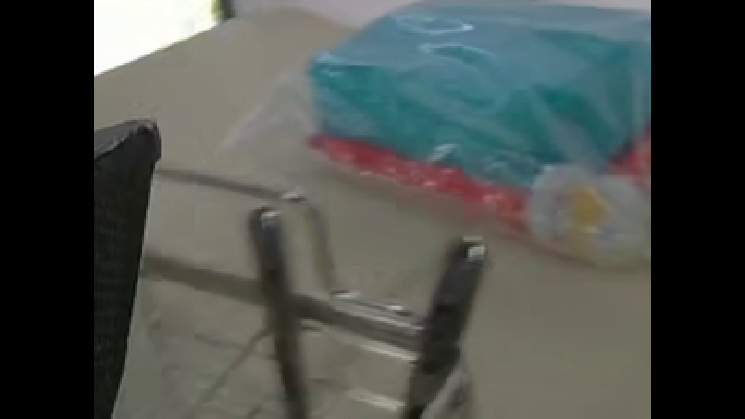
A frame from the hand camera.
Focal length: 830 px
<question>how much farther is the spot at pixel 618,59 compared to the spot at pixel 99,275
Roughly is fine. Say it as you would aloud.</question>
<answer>forty-five centimetres</answer>
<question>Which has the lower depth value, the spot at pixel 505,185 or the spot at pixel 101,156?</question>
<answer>the spot at pixel 101,156</answer>
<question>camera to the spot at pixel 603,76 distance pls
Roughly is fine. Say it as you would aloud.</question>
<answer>fifty-two centimetres</answer>
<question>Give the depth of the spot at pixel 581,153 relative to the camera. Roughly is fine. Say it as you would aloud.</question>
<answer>fifty-one centimetres</answer>
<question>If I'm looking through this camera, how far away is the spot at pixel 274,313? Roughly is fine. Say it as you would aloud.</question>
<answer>twenty-five centimetres</answer>
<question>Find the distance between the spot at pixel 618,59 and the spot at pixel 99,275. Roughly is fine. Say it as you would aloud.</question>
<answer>forty-nine centimetres</answer>
